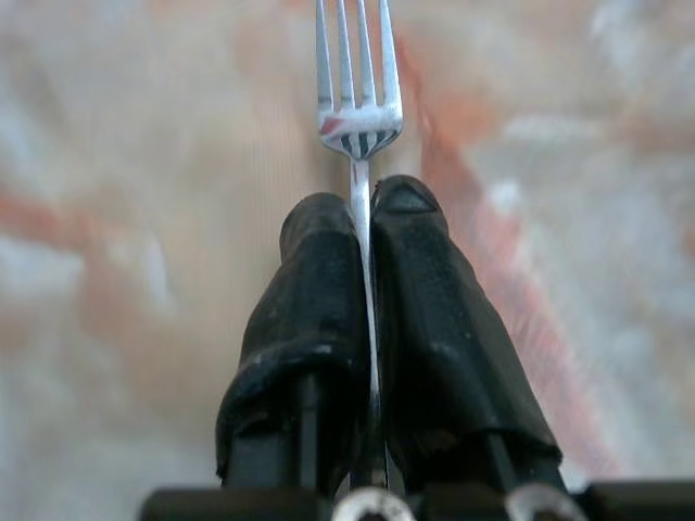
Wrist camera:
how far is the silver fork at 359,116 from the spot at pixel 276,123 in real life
3.2 centimetres.

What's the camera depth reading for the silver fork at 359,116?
12.4 centimetres.

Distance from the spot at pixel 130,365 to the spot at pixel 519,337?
9.1 centimetres.

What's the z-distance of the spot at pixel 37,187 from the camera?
14.0 centimetres.

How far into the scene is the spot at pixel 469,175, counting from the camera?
12.4 centimetres.

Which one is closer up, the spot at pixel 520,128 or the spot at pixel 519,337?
The spot at pixel 519,337.

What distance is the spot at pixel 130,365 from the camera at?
10.5 centimetres.

